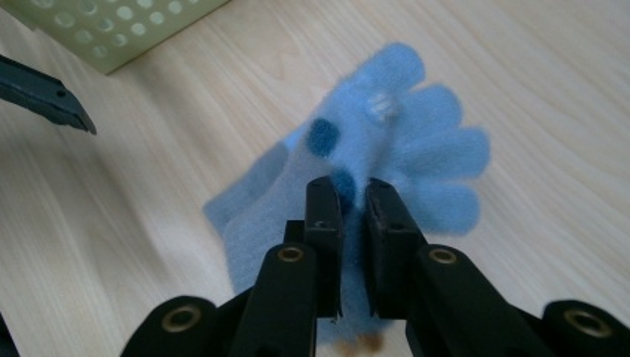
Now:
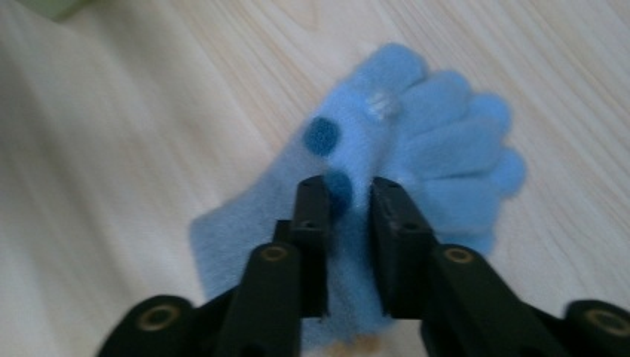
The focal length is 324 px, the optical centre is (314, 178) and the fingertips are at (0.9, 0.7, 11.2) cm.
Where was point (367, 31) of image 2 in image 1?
[316, 80]
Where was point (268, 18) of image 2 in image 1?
[251, 72]
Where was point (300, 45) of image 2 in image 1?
[273, 88]
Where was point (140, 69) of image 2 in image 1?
[165, 104]
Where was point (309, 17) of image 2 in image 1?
[278, 70]
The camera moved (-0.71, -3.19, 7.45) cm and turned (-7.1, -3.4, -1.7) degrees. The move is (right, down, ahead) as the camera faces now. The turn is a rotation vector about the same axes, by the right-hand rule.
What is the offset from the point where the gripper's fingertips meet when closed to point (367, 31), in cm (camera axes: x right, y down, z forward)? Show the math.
Same point in image 1: (316, 80)
Lens distortion: small
Corrected for the turn = (316, 80) rotated by (7.1, 3.4, 1.7) degrees = (340, 34)
Parallax in x = 340 - 367 = -27 px
Pixels from centre = 340 - 314 = 26 px
Depth = (focal length · move right - pixels from centre · move ahead) / parallax = (324 · (-0.71) - 26 · 7.45) / (-27) = (-230.04 - 193.7) / (-27) = -423.74 / (-27) = 15.7 cm
Right of the camera = (x - centre x) · depth / focal length = (367 - 314) · 15.7 / 324 = 2.6 cm
Down from the camera = (y - centre y) · depth / focal length = (31 - 178) · 15.7 / 324 = -7.1 cm
From the fingertips = (right, down, depth) - fingertips = (2.6, -7.1, 15.7) - (0.9, 0.7, 11.2) = (1.7, -7.8, 4.5) cm
Would the fingertips close on that exact spot? no
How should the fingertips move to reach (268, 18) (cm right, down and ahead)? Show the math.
Same point in image 1: (251, 72)
Lens distortion: small
Corrected for the turn = (251, 72) rotated by (7.1, 3.4, 1.7) degrees = (272, 25)
Parallax in y = 25 - 18 = 7 px, too small to triangulate
Estimated depth ≈ 15.4 cm
Right of the camera = (x - centre x) · depth / focal length = (268 - 314) · 15.4 / 324 = -2.2 cm
Down from the camera = (y - centre y) · depth / focal length = (18 - 178) · 15.4 / 324 = -7.6 cm
From the fingertips = (right, down, depth) - fingertips = (-2.2, -7.6, 15.4) - (0.9, 0.7, 11.2) = (-3.1, -8.3, 4.2) cm
Would the fingertips close on that exact spot? no
